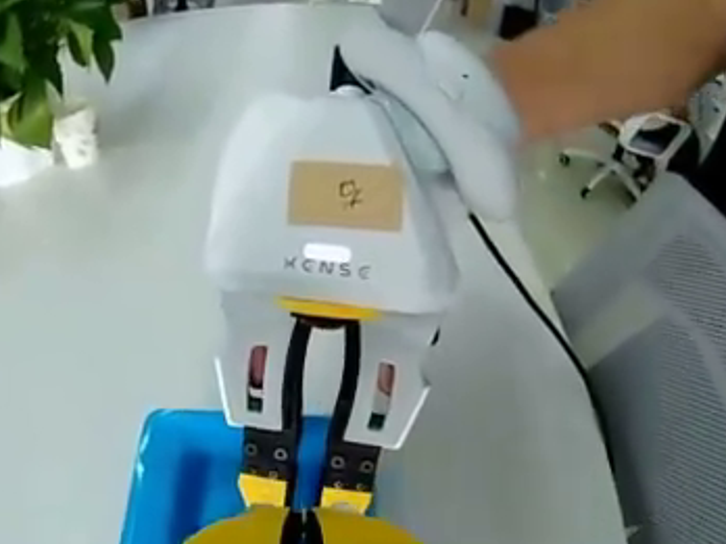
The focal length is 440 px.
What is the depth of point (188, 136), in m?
0.551
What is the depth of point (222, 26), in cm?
106.1
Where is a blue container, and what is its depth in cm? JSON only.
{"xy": [186, 490], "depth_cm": 24.3}
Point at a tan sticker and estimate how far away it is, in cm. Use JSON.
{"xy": [339, 194], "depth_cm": 9.3}
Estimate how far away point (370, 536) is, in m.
0.087
